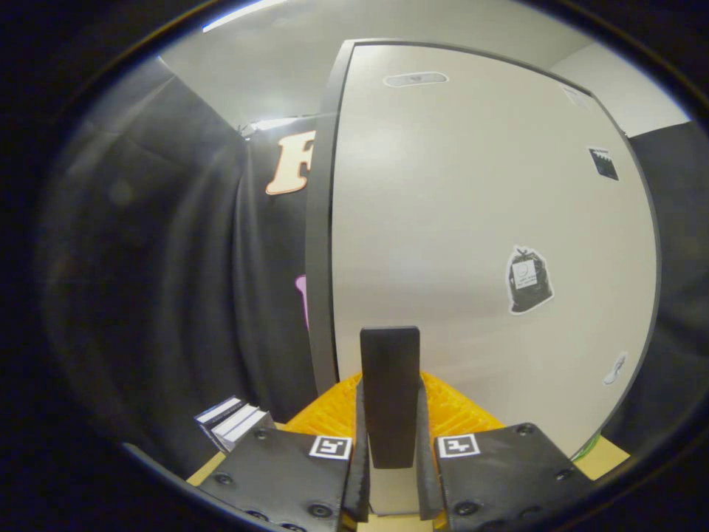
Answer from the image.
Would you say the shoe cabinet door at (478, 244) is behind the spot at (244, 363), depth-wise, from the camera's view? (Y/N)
N
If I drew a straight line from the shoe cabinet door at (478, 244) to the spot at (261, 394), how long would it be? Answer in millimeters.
~844 mm
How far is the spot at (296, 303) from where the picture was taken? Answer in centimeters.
I'd say 68.3 cm.
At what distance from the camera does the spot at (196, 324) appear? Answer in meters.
It's roughly 0.591 m from the lens.
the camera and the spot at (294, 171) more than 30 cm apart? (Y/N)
Y
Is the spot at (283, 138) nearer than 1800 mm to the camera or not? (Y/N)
Y
